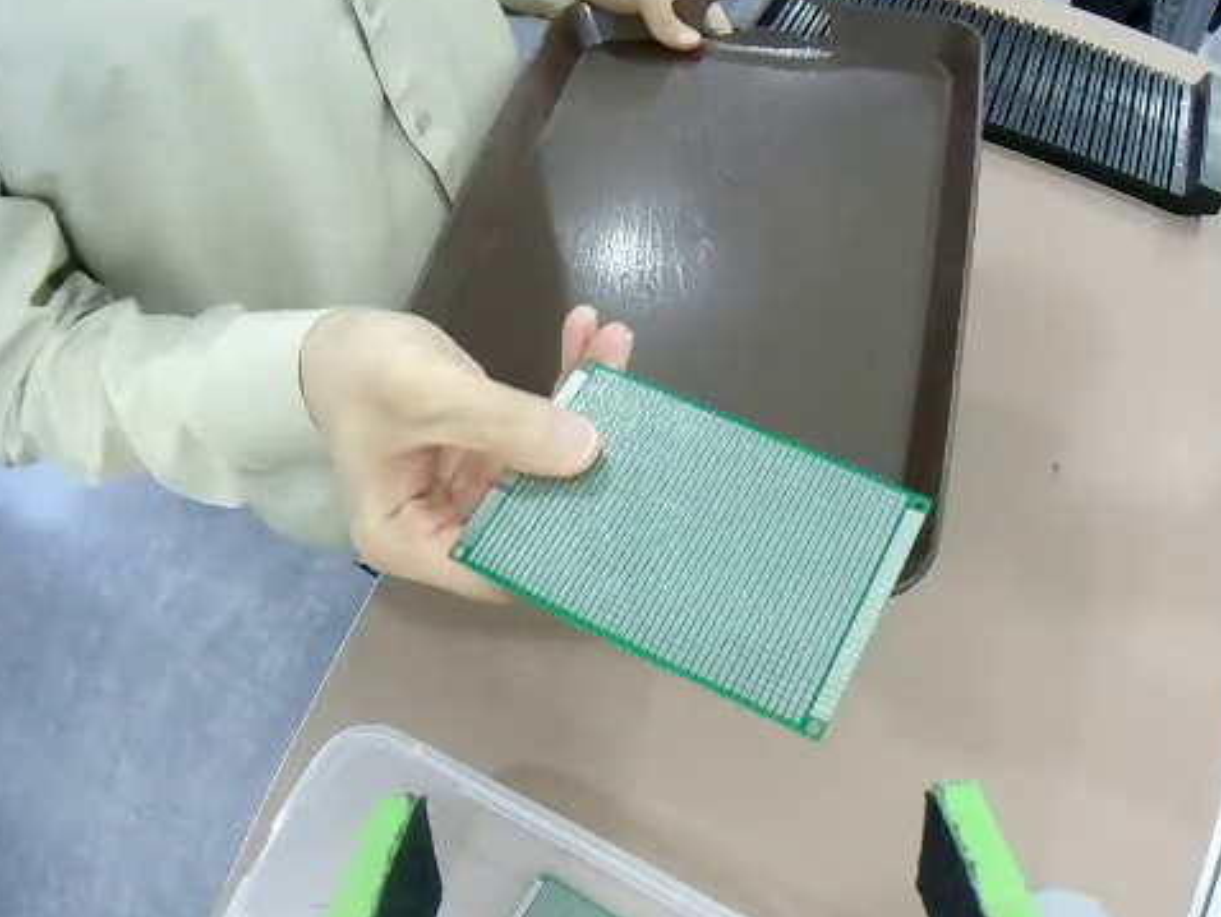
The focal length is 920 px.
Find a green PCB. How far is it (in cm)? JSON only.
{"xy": [690, 542], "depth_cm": 29.4}
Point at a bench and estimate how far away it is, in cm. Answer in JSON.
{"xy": [1086, 466], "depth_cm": 62.1}
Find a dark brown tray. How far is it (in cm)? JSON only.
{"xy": [729, 185], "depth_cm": 52.7}
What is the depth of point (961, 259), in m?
0.453
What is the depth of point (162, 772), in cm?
142.2
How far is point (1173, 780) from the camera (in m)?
0.535
